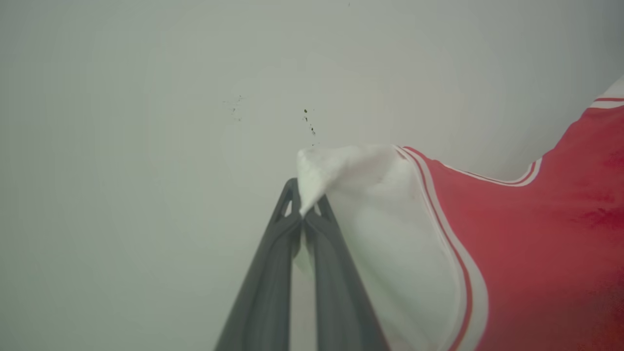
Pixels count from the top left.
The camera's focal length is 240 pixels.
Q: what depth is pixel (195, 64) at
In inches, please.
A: 12.2 in.
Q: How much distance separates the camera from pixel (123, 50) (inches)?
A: 11.3 in.
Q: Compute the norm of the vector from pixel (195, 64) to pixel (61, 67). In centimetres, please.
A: 15.9 cm.
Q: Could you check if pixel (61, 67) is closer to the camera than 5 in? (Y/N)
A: N.
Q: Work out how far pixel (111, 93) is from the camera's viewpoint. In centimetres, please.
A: 28.5 cm.
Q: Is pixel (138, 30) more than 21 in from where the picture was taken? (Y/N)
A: N.
